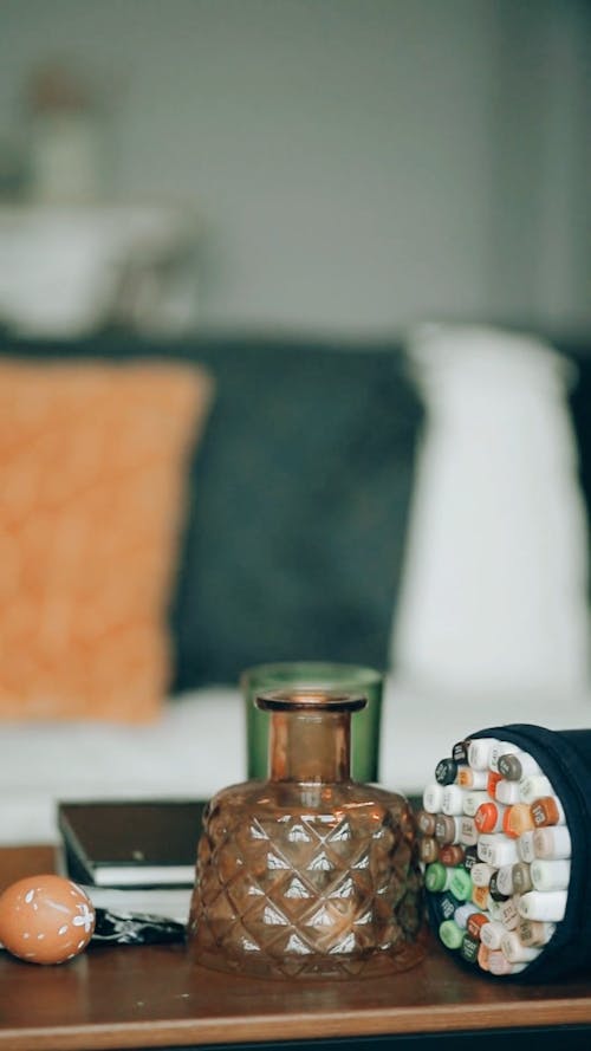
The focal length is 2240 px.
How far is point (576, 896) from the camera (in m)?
1.167
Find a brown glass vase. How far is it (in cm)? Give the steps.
Location: (306, 858)
Endpoints: (304, 977), (313, 691)
Size in the image = sqrt((313 - 304)^2 + (977 - 691)^2) = 286 px
Physical size: about 15.5 cm
Distance from the camera = focal length * physical size / size in the image = 2240 * 15.5 / 286 = 121.4 cm
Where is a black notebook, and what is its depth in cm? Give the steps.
Location: (131, 842)
Endpoints: (63, 841), (196, 842)
Size in the image = sqrt((196 - 63)^2 + (842 - 841)^2) = 133 px
Physical size: about 8.2 cm
Distance from the camera = focal length * physical size / size in the image = 2240 * 8.2 / 133 = 138.1 cm
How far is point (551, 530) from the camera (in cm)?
215.0
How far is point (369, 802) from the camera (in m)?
1.234
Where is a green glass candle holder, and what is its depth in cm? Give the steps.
Location: (322, 681)
Endpoints: (245, 699), (381, 718)
Size in the image = sqrt((381 - 245)^2 + (718 - 699)^2) = 137 px
Physical size: about 8.5 cm
Distance from the camera = focal length * physical size / size in the image = 2240 * 8.5 / 137 = 139.0 cm
